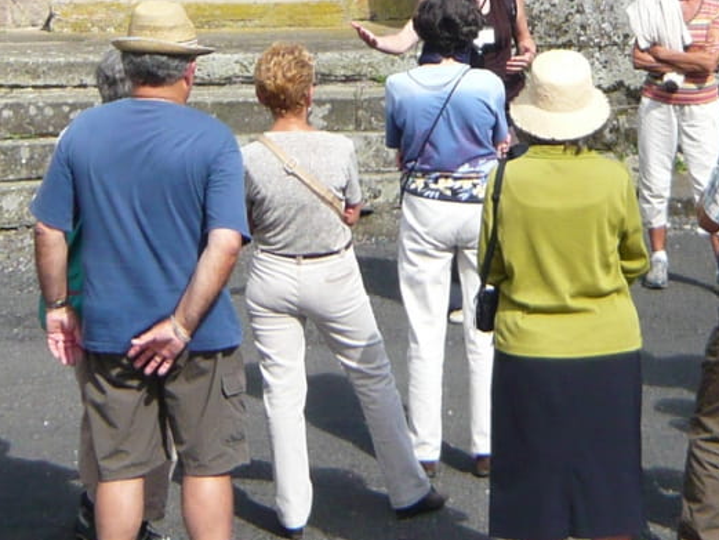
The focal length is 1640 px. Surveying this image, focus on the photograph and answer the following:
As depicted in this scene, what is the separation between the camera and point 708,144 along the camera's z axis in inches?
313

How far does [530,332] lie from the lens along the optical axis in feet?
14.4

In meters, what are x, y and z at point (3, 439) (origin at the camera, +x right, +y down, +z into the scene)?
(-1.32, 0.63, 6.22)

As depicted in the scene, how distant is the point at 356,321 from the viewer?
17.0 ft

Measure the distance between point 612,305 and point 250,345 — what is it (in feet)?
10.2

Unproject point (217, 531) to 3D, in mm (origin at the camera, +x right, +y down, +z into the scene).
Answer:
(-385, 709, 4507)

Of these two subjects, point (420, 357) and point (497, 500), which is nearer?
point (497, 500)

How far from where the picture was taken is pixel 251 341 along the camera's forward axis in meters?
7.42

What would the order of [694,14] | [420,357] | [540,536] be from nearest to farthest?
[540,536] → [420,357] → [694,14]

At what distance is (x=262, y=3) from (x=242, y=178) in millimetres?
7030

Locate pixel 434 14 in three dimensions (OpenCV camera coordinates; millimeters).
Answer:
(248, -851, 5475)

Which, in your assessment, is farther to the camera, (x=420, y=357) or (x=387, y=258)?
(x=387, y=258)

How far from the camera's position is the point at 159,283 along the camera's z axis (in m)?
4.39

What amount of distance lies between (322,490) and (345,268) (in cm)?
96

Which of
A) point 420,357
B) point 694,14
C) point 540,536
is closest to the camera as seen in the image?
point 540,536

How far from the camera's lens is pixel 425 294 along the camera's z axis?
5646 mm

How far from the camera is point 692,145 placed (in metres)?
7.94

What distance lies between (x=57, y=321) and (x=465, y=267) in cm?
168

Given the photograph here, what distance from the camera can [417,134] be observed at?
5577mm

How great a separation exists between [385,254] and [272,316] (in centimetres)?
355

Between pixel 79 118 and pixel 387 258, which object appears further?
pixel 387 258

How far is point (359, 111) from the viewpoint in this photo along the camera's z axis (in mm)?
9443

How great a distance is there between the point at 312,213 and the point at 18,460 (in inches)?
66.8
